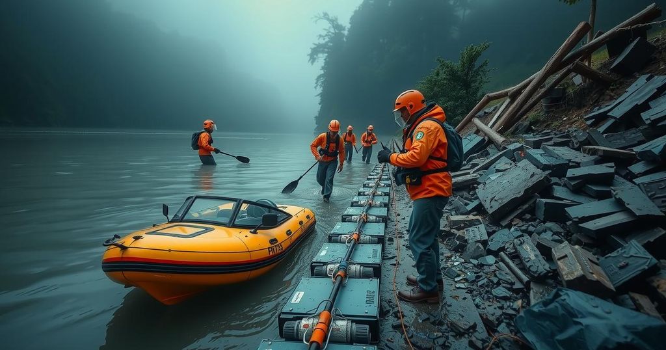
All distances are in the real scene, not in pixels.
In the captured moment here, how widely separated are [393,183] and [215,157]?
571 inches

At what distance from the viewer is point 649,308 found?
102 inches

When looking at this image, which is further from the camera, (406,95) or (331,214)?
(331,214)

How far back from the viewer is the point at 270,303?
12.5ft

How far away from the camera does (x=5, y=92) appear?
141 ft

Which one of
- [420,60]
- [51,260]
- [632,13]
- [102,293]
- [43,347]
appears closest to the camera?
[43,347]

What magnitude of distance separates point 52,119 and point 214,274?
67696 mm

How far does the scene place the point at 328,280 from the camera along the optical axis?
141 inches

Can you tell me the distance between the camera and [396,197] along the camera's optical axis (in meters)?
9.41

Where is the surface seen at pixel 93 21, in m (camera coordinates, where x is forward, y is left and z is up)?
(67.69, 59.32, 37.91)

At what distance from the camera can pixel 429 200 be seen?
316cm

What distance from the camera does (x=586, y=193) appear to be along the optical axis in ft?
15.4

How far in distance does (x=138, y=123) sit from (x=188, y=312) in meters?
82.1

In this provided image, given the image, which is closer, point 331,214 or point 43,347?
point 43,347

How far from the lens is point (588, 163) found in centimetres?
534

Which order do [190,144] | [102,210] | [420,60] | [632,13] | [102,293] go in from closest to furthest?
[102,293] → [102,210] → [190,144] → [632,13] → [420,60]

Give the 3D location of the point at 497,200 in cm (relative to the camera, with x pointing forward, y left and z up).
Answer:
(529, -319, -50)

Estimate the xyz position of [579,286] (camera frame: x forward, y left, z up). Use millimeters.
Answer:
(2836, -2553, -1157)

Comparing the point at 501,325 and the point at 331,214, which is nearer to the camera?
the point at 501,325

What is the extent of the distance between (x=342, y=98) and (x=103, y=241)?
7496 centimetres

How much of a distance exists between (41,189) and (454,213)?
12787 mm

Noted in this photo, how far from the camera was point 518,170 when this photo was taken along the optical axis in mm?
5652

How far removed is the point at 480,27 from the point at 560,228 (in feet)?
238
